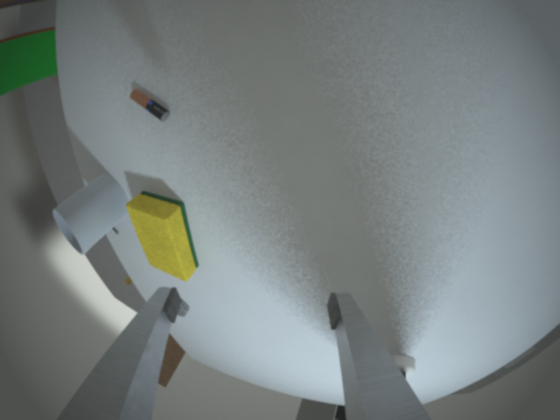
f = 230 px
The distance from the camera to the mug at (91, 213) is 19.6 cm.
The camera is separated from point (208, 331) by 41.4 cm.
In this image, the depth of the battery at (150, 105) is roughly 15.1 cm.
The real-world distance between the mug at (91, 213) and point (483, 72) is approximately 36.4 cm.
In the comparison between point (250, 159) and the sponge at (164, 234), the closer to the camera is point (250, 159).
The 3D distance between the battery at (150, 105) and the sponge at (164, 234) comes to 12.1 cm.
